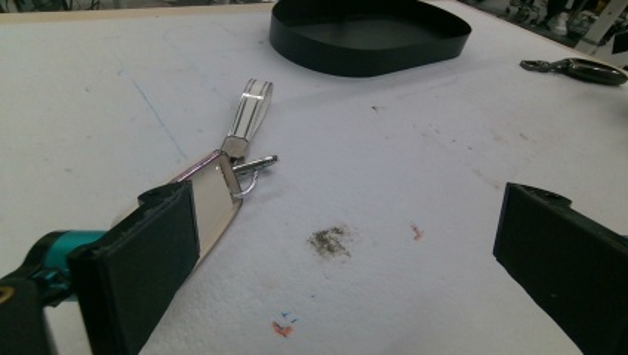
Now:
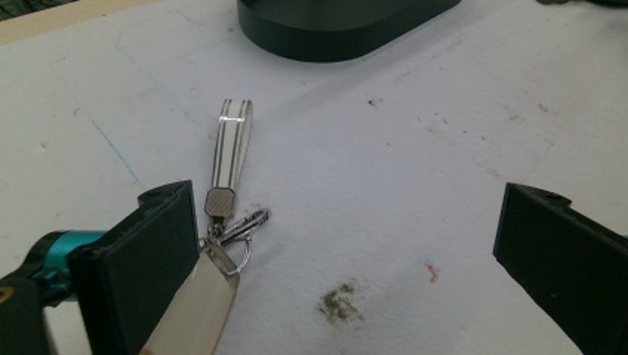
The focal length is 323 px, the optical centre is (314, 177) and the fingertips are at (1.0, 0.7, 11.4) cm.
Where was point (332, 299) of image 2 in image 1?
[323, 236]
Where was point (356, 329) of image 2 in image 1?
[342, 262]
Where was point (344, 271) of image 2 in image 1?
[336, 218]
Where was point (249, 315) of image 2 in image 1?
[245, 235]
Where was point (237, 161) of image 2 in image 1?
[254, 124]
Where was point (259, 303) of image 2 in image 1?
[256, 228]
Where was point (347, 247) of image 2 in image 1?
[341, 201]
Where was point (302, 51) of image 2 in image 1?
[320, 62]
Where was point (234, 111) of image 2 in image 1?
[256, 90]
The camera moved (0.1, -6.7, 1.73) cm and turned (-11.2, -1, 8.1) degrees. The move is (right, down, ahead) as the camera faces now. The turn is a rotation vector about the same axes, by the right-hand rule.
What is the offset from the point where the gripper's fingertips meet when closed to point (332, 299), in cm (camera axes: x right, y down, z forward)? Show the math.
In image 1: (323, 236)
Lens distortion: small
Corrected for the turn = (323, 236) rotated by (11.2, 1, -8.1) degrees = (332, 170)
Parallax in y = 170 - 299 = -129 px
Pixels from centre = 170 - 177 = -7 px
Depth = (focal length * move down - pixels from centre * move ahead) / parallax = (323 * (-6.7) - (-7) * 1.73) / (-129) = (-2164.1 - (-12.11)) / (-129) = -2151.99 / (-129) = 16.7 cm
Right of the camera = (x - centre x) * depth / focal length = (332 - 314) * 16.7 / 323 = 0.9 cm
Down from the camera = (y - centre y) * depth / focal length = (299 - 177) * 16.7 / 323 = 6.3 cm
From the fingertips = (right, down, depth) - fingertips = (0.9, 6.3, 16.7) - (1.0, 0.7, 11.4) = (-0.1, 5.6, 5.3) cm
Would the fingertips close on that exact spot? no
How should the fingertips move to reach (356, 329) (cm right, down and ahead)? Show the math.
In image 1: (342, 262)
Lens distortion: small
Corrected for the turn = (342, 262) rotated by (11.2, 1, -8.1) degrees = (354, 192)
Parallax in y = 192 - 329 = -137 px
Pixels from centre = 192 - 177 = 15 px
Depth = (focal length * move down - pixels from centre * move ahead) / parallax = (323 * (-6.7) - 15 * 1.73) / (-137) = (-2164.1 - 25.95) / (-137) = -2190.05 / (-137) = 16.0 cm
Right of the camera = (x - centre x) * depth / focal length = (356 - 314) * 16.0 / 323 = 2.1 cm
Down from the camera = (y - centre y) * depth / focal length = (329 - 177) * 16.0 / 323 = 7.5 cm
From the fingertips = (right, down, depth) - fingertips = (2.1, 7.5, 16.0) - (1.0, 0.7, 11.4) = (1.1, 6.8, 4.6) cm
Would the fingertips close on that exact spot? no
